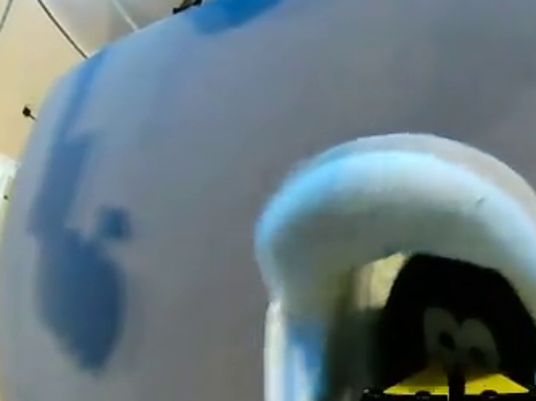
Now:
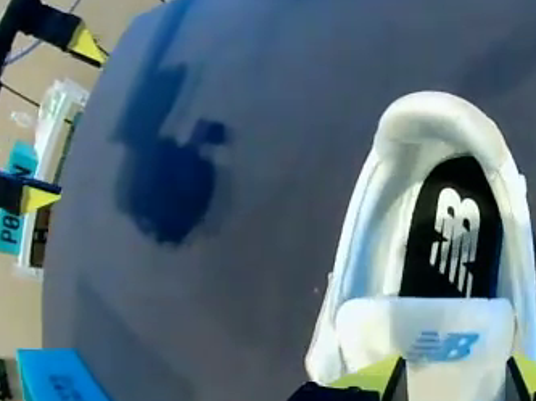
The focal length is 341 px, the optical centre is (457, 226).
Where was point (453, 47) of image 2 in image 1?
[409, 75]
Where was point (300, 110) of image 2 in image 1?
[210, 187]
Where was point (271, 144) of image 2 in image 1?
[178, 239]
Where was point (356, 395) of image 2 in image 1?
on the gripper
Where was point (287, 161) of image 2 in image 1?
[200, 264]
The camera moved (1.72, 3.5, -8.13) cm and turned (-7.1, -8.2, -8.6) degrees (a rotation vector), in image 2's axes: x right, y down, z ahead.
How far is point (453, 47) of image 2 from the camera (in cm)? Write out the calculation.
In image 1: (409, 75)
Lens distortion: too large to triangulate
Depth ≈ 26.5 cm
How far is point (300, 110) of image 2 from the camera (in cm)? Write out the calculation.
In image 1: (210, 187)
Lens distortion: too large to triangulate
Depth ≈ 26.7 cm
